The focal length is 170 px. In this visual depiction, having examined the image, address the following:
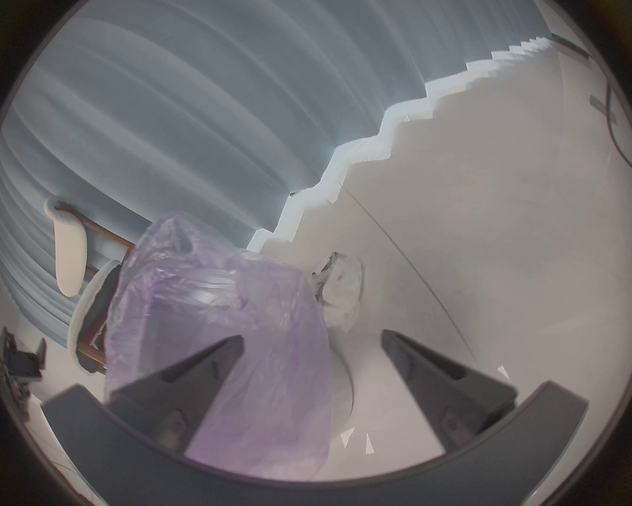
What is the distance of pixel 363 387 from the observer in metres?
0.186

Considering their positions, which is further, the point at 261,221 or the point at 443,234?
the point at 261,221

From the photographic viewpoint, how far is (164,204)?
37.7 cm

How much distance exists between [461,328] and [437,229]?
0.134 meters

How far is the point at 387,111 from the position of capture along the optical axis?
377mm

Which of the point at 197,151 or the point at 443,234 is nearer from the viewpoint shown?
the point at 443,234

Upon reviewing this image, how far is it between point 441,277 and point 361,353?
14.8cm

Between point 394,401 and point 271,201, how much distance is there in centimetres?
48.5

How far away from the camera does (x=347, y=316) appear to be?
9.03 inches

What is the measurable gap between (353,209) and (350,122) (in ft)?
0.813

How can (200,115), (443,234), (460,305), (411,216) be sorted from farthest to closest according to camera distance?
(200,115) > (411,216) > (443,234) > (460,305)

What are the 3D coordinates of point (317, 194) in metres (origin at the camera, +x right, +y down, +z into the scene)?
(0.006, -0.157, 0.437)

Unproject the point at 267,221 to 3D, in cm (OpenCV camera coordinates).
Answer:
(-13.2, -8.8, 45.7)

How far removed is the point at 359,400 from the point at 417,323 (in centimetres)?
12.8

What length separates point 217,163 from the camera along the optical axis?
1.103 ft

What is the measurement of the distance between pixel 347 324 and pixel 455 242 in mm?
187

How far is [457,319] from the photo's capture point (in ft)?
0.497

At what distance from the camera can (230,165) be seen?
35.9 centimetres

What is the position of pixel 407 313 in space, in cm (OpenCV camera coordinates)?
(12.0, 7.7, 19.8)

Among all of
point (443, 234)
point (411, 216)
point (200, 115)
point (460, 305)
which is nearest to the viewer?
point (460, 305)

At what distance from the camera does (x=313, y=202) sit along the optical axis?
0.436 meters

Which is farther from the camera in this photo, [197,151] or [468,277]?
[197,151]

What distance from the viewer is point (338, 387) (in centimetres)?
20.3
